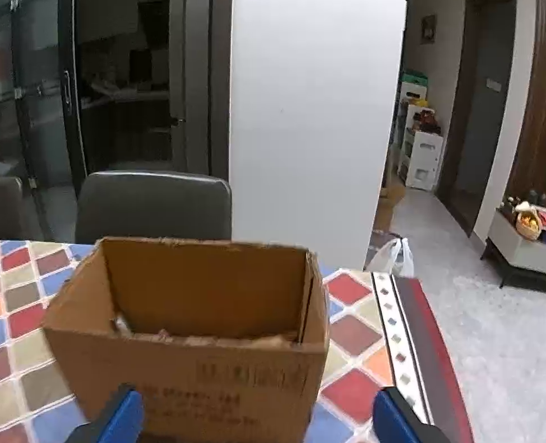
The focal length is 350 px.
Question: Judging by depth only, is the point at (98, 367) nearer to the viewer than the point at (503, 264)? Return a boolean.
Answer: True

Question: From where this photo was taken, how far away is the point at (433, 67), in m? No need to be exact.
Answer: 3.3 meters.

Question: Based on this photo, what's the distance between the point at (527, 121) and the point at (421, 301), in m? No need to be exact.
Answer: 2.0 meters.

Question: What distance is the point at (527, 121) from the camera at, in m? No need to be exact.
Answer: 1.7 meters.

